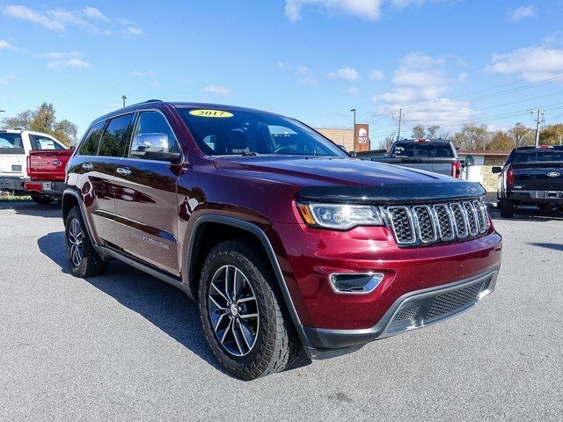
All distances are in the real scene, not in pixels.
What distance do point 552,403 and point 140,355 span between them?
2607 millimetres

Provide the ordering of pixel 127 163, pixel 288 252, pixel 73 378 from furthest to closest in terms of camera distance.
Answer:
pixel 127 163
pixel 73 378
pixel 288 252

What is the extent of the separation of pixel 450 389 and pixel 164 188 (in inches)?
94.6

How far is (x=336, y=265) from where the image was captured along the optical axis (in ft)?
7.74

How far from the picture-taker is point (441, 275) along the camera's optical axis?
8.46ft

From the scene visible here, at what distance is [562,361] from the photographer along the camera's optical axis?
3129 mm

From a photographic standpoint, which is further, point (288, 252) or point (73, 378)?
point (73, 378)

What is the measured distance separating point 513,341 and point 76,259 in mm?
4588

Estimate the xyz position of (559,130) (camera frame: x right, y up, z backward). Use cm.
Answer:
(4555, 1321, -7569)

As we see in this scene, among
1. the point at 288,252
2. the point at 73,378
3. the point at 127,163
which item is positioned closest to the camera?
the point at 288,252

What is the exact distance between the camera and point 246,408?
101 inches

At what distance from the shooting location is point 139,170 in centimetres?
388

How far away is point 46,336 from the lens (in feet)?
11.8

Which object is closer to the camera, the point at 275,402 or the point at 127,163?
the point at 275,402

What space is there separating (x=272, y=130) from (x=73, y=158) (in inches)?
112

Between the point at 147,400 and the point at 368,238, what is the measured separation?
157cm

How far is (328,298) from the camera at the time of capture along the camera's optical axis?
2.40m

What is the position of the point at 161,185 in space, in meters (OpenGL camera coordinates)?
(-0.93, 0.20, -3.56)

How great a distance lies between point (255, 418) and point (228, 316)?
2.43ft

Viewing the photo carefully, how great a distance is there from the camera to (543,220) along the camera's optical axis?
11.2m

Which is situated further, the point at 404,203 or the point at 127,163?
the point at 127,163

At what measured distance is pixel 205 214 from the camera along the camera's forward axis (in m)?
3.02

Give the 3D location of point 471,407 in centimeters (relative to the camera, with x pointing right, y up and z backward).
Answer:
(106, -110, -257)
